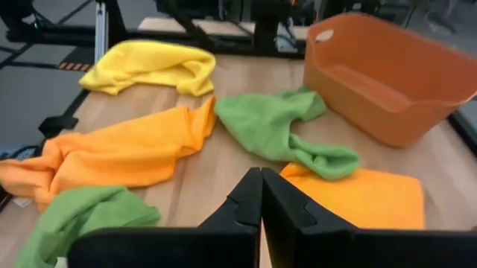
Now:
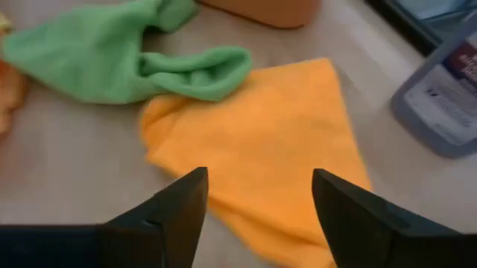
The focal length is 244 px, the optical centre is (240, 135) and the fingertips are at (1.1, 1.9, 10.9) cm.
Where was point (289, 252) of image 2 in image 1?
out of view
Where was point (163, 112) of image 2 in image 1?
[293, 174]
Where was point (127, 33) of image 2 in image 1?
[286, 120]
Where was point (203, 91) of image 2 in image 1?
[323, 171]
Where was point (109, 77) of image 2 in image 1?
[268, 141]
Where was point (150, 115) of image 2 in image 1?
[285, 172]
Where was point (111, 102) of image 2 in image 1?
[264, 156]
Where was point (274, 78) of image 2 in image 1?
[373, 179]
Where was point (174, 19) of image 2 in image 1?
[311, 115]
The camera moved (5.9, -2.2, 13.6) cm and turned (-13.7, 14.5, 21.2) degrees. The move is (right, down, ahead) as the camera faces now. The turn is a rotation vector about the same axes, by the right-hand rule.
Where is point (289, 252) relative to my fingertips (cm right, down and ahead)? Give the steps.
Match in image 1: out of view, so can't triangulate
Depth by eye ~ 17.4 cm
Right of the camera = (x - centre x) * depth / focal length = (289 - 240) * 17.4 / 244 = 3.5 cm
Down from the camera = (y - centre y) * depth / focal length = (252 - 135) * 17.4 / 244 = 8.3 cm
From the fingertips = (right, down, depth) - fingertips = (3.5, 8.3, 17.4) - (1.1, 1.9, 10.9) = (2.4, 6.4, 6.5) cm
If I closed now, would that point be between the fingertips? no
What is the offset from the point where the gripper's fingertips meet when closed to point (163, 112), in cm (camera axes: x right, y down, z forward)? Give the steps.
Match in image 1: (293, 174)
Lens distortion: small
With the camera's turn undone = (293, 174) rotated by (13.7, -14.5, -21.2) degrees = (231, 106)
Parallax in x = 231 - 163 = 68 px
Pixels from centre = 231 - 240 = -9 px
Depth = (focal length * move right - pixels from centre * move ahead) / parallax = (244 * 5.9 - (-9) * 13.6) / 68 = (1439.6 - (-122.4)) / 68 = 1562 / 68 = 23.0 cm
Right of the camera = (x - centre x) * depth / focal length = (163 - 240) * 23.0 / 244 = -7.3 cm
Down from the camera = (y - centre y) * depth / focal length = (112 - 135) * 23.0 / 244 = -2.2 cm
From the fingertips = (right, down, depth) - fingertips = (-7.3, -2.2, 23.0) - (1.1, 1.9, 10.9) = (-8.4, -4.1, 12.1) cm
If I closed now, would that point be between the fingertips? no
